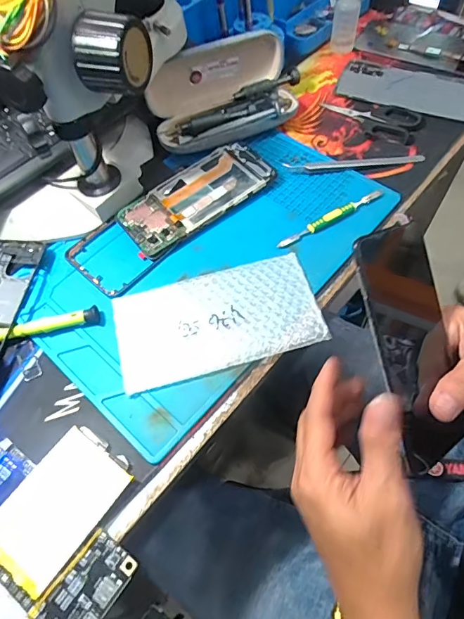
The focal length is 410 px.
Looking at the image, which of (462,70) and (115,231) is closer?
(115,231)

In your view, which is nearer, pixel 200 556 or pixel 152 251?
pixel 152 251

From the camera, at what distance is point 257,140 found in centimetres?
45.6

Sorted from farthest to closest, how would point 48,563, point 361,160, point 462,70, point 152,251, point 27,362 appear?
point 462,70 → point 361,160 → point 152,251 → point 27,362 → point 48,563

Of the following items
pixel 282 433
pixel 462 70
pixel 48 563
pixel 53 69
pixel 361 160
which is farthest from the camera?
pixel 282 433

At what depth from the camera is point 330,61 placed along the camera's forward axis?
20.72 inches

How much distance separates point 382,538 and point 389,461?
1.65 inches

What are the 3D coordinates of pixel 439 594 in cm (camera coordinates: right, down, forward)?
(17.7, 24.3, 35.3)

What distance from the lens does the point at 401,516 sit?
0.239 meters

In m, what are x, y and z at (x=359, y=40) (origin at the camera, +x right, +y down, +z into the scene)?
(0.166, -0.349, 0.537)

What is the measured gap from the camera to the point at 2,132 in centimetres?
41.4

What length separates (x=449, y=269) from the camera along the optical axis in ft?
3.666

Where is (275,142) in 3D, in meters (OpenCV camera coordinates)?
(0.048, -0.185, 0.459)

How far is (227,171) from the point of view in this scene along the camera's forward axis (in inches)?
17.07

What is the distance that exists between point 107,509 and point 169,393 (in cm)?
9.1

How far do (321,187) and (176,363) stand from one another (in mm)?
235

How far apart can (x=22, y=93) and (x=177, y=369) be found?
232 millimetres

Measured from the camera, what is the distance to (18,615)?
0.263 m

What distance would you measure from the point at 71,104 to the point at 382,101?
340mm

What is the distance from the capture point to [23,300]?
381 mm

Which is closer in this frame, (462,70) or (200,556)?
(200,556)

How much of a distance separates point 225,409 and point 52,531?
145mm

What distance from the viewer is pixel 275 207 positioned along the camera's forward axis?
0.416 metres
